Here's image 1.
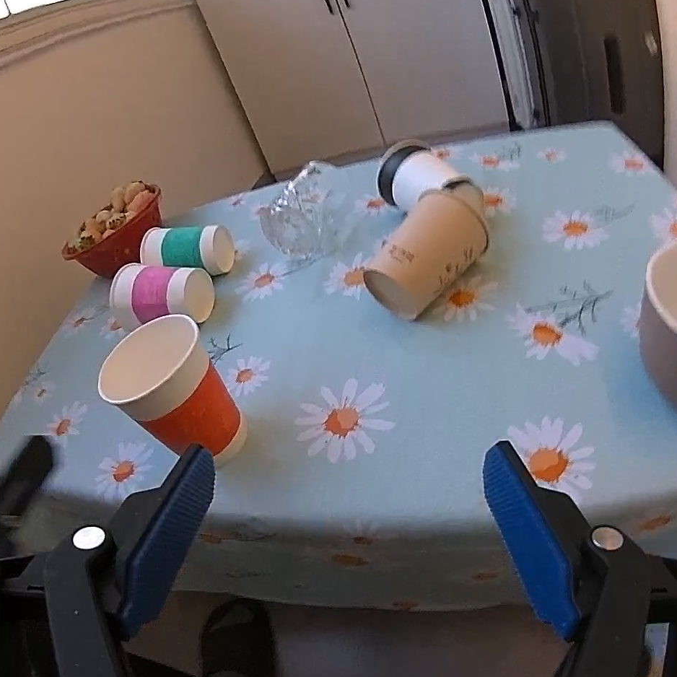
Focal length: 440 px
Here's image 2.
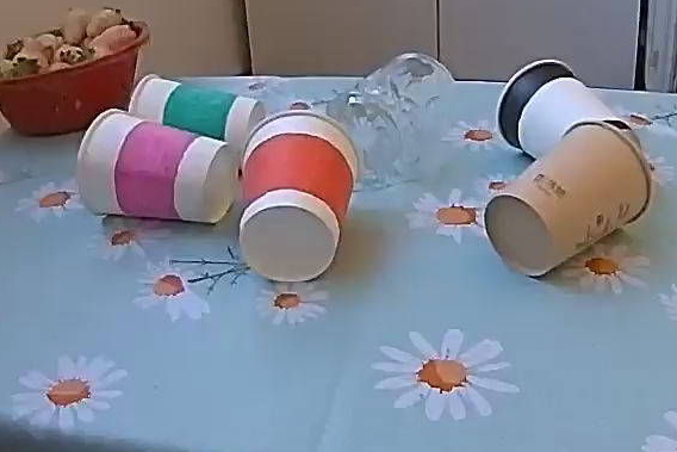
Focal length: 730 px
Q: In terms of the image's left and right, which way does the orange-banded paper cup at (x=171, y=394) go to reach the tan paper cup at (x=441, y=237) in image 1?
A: Right
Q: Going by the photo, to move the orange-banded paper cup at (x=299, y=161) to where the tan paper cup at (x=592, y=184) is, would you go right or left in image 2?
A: Right
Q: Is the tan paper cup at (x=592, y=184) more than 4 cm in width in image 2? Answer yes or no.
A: Yes
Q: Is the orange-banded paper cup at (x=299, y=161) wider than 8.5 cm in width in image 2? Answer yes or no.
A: No
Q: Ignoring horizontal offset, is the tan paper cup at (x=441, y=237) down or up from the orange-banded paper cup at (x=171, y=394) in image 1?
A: Up
